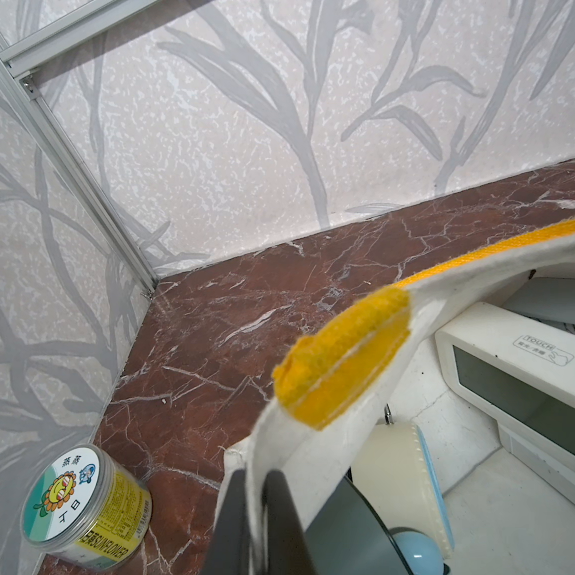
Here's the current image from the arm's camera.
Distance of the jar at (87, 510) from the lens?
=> 29 cm.
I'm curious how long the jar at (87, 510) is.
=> 11 cm.
